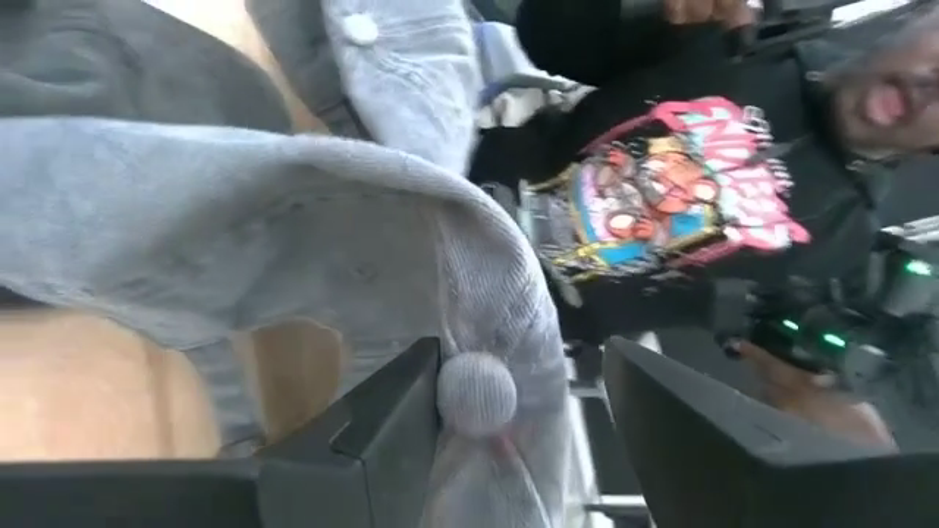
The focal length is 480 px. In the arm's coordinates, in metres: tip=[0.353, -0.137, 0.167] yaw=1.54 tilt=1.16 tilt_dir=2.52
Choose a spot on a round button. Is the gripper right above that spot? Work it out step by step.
Round button: at (477, 389)
Going straight down, the gripper lands at: (517, 352)
Offset right in the picture ≈ -0.011 m
Offset up in the picture ≈ -0.010 m
Picture right, in the arm's axes = (cos(yaw), sin(yaw)) = (cos(1.54), sin(1.54)) = (0.031, 1.000)
Picture up, in the arm's axes = (-sin(yaw), cos(yaw)) = (-1.000, 0.031)
Move = offset right · picture right + offset up · picture up = -0.011 · (0.031, 1.000) + (-0.010) · (-1.000, 0.031) = (0.010, -0.011) m
New position = tip + move = (0.353, -0.137) + (0.010, -0.011) = (0.363, -0.148) m
Distance to move = √(0.010² + (-0.011)²) = 0.015 m
Lined up (within 0.02 m)? 0.015 < 0.02, so yes
